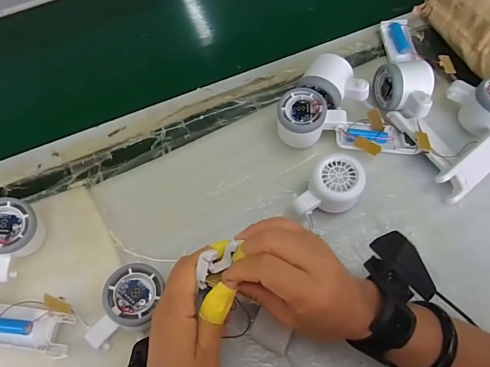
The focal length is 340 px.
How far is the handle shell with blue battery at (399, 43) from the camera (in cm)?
49.0
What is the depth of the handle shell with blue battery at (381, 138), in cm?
42.1
